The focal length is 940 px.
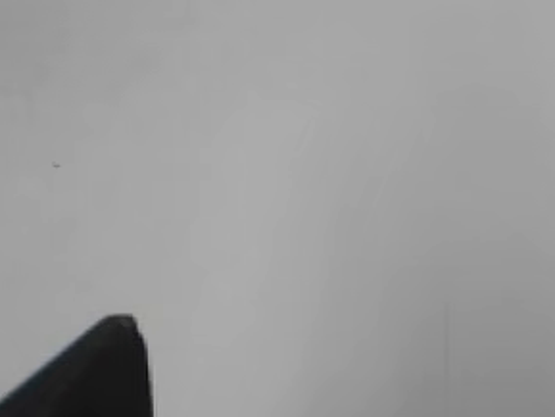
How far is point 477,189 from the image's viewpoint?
0.40m

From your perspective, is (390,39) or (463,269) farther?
(390,39)

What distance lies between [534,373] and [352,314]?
73mm

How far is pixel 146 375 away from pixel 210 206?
27.5 cm

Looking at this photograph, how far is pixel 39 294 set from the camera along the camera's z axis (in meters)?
0.38

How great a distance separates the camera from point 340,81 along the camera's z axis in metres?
0.43

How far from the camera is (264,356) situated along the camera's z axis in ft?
1.18

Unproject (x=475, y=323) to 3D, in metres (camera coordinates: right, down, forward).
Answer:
(0.077, 0.045, 0.362)

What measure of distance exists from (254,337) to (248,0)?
0.18 meters

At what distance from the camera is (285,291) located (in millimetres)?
374

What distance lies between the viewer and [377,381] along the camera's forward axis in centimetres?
35.2

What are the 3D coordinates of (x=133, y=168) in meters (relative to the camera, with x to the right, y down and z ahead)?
(-0.059, -0.017, 0.408)

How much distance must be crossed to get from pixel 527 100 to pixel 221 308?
16.7cm

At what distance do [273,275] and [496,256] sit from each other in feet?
0.30

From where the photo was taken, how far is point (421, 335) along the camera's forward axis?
0.36 metres

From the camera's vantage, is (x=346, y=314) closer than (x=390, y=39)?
Yes

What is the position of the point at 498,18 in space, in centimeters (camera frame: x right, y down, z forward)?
(10.7, -9.3, 44.7)

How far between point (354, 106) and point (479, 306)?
11.0 centimetres

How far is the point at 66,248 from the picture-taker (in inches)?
15.28

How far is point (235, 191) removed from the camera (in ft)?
1.31
